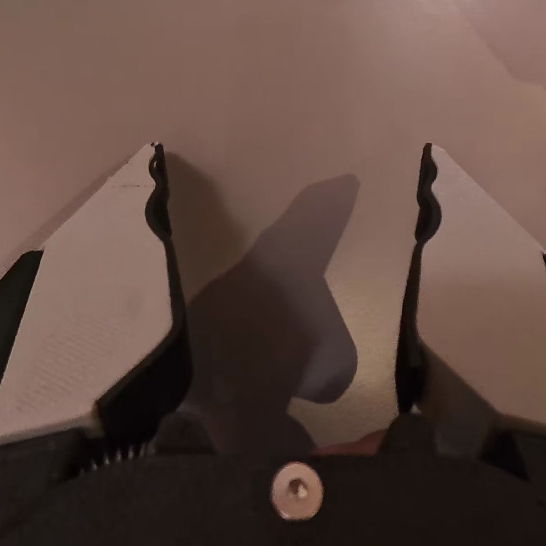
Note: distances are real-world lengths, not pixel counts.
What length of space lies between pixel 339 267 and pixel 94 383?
0.107m

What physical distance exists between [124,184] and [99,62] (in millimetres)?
72

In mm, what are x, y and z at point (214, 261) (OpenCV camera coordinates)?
(-19, -6, 152)

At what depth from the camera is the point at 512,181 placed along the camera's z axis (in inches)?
7.52

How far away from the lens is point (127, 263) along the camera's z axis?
89mm

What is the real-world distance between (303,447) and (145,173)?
0.097 metres

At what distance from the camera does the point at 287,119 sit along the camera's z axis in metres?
0.166

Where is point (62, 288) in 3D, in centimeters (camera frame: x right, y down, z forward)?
(-3.8, 0.1, 8.4)

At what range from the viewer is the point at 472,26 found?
0.200m

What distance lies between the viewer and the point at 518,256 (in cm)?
8.7

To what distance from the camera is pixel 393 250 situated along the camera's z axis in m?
0.170

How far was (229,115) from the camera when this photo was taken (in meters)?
0.160

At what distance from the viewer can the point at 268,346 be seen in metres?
0.153

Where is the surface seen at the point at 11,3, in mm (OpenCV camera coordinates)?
(-92, -95, 144)

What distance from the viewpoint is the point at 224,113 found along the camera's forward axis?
0.160m
